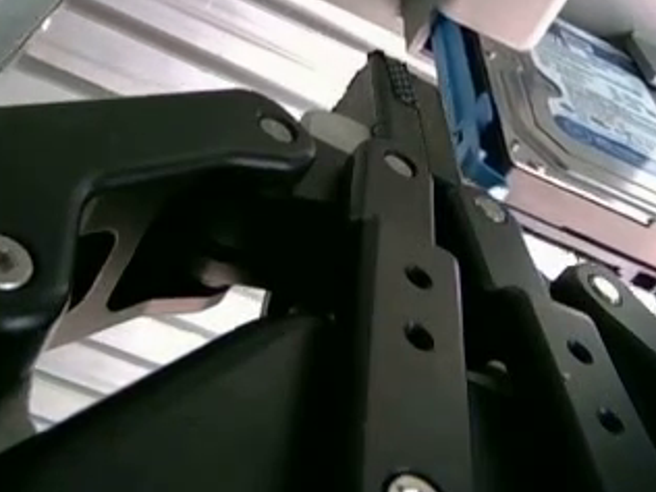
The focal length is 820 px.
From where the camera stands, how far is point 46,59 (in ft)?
1.220

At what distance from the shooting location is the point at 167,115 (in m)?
0.104

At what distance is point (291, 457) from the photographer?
0.075 meters

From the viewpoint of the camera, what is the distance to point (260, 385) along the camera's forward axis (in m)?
0.080

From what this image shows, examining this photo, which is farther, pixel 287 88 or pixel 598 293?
pixel 287 88

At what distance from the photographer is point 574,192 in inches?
8.77

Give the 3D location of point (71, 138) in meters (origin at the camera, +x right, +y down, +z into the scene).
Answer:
(-0.029, -0.012, 0.092)

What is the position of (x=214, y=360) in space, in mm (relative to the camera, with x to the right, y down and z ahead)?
(-11, 11, 81)

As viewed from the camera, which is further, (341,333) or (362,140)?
(362,140)

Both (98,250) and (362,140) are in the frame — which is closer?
(98,250)

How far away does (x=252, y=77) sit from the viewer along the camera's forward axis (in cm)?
37.5

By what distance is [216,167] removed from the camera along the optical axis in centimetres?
10.1

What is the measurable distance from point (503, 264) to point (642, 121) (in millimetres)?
199

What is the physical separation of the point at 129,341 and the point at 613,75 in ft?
0.994

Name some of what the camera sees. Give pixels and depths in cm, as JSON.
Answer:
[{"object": "disk", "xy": [605, 115], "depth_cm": 27.2}]

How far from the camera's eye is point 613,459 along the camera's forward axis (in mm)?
80

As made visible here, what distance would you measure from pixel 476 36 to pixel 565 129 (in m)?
0.058

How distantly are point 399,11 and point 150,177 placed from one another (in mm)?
271
